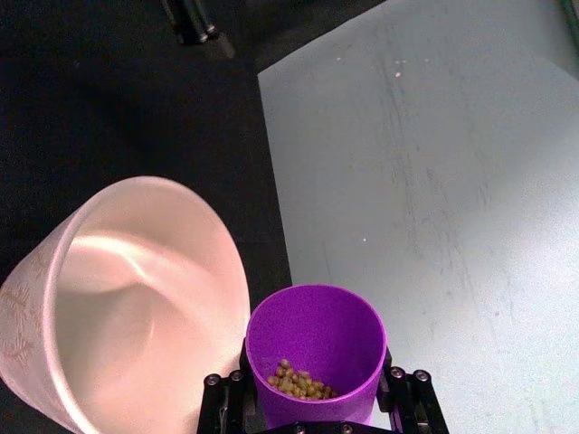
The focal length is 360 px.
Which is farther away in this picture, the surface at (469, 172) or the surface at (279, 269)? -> the surface at (469, 172)
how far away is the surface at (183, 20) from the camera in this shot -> 22.2 centimetres
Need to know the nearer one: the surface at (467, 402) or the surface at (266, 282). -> the surface at (266, 282)
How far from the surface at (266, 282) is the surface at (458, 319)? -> 43.0 centimetres
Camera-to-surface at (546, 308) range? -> 59.9 centimetres
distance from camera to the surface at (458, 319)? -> 65.3 centimetres
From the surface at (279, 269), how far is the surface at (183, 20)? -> 29.6 centimetres
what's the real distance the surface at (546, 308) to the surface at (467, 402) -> 21.8 centimetres
